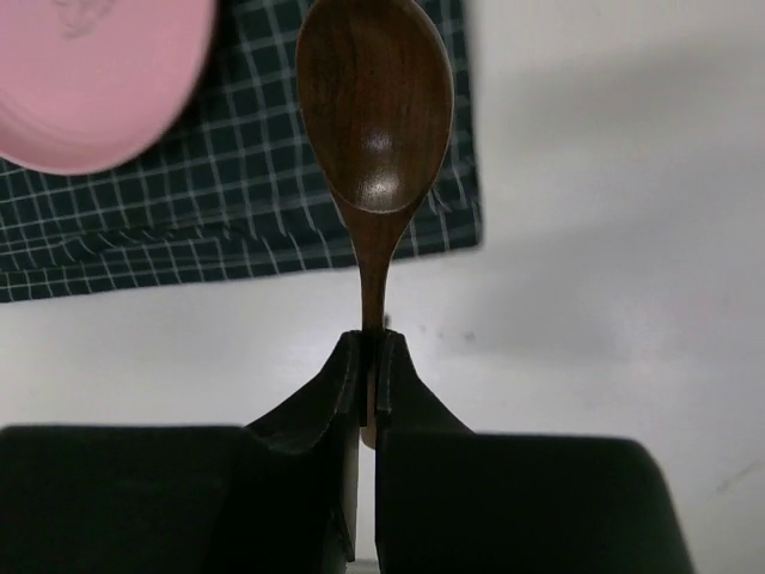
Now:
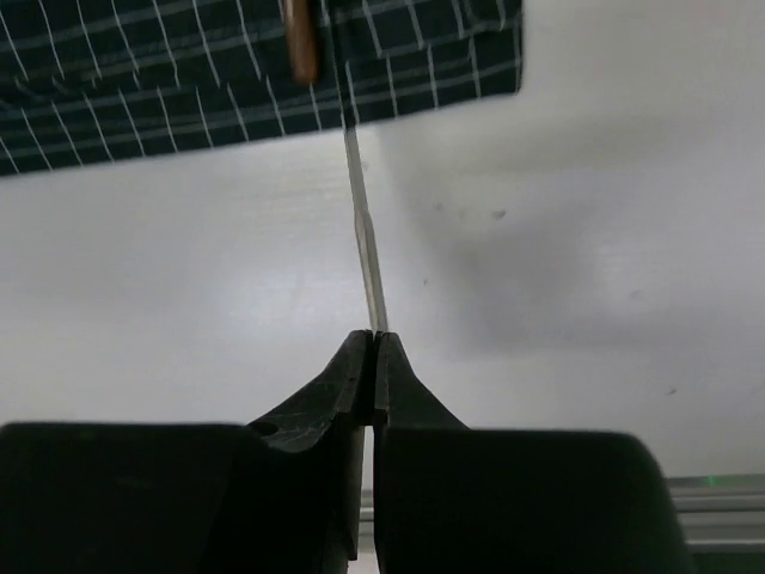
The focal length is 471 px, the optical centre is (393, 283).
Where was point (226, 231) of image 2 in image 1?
[260, 337]
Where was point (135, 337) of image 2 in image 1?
[188, 413]
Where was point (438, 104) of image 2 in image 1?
[417, 254]
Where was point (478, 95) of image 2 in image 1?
[447, 248]
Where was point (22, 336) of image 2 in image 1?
[105, 406]
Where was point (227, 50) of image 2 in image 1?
[266, 214]
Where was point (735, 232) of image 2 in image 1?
[667, 360]
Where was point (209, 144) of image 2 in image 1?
[251, 274]
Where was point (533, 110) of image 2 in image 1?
[492, 260]
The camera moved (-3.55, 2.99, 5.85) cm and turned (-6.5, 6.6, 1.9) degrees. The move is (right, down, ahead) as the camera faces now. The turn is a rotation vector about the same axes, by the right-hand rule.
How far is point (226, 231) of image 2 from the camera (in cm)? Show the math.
Same point in image 1: (260, 337)
Lens distortion: small
Corrected for the turn = (260, 337) rotated by (6.5, -6.6, -1.9) degrees = (201, 290)
Shift in y = 290 − 231 = 59 px
Pixels from centre = 290 − 283 = 7 px
Depth = (focal length × move down − pixels from centre × move ahead) / shift = (471 × 2.99 − 7 × 5.85) / 59 = (1408.29 − 40.95) / 59 = 1367.34 / 59 = 23.2 cm
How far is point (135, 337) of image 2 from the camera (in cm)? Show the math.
Same point in image 1: (188, 413)
Lens distortion: small
Corrected for the turn = (188, 413) rotated by (6.5, -6.6, -1.9) degrees = (130, 371)
Shift in y = 371 − 337 = 34 px
Pixels from centre = 371 − 283 = 88 px
Depth = (focal length × move down − pixels from centre × move ahead) / shift = (471 × 2.99 − 88 × 5.85) / 34 = (1408.29 − 514.8) / 34 = 893.49 / 34 = 26.3 cm
